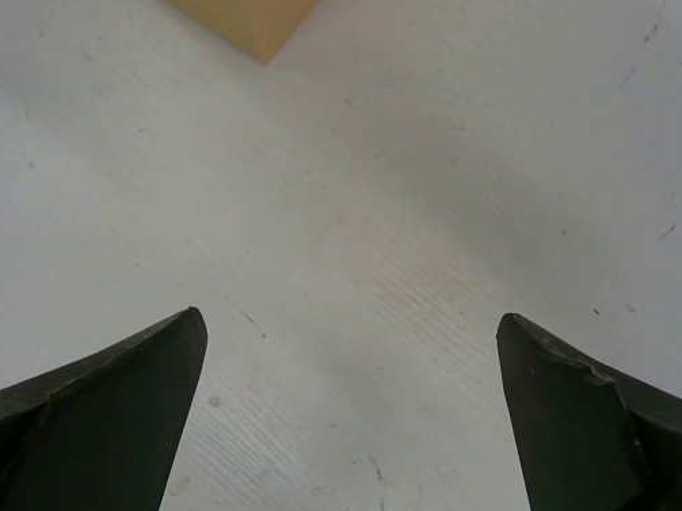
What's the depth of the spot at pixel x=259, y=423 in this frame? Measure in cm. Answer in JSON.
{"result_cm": 31.2}
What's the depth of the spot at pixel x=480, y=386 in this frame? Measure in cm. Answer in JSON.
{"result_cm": 30.8}
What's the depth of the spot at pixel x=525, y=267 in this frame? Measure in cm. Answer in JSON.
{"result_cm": 31.7}
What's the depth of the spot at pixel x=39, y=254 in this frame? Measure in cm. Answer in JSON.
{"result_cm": 33.6}
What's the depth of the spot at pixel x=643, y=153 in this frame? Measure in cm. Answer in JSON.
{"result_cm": 32.4}
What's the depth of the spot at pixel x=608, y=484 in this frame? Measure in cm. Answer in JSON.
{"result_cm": 7.9}
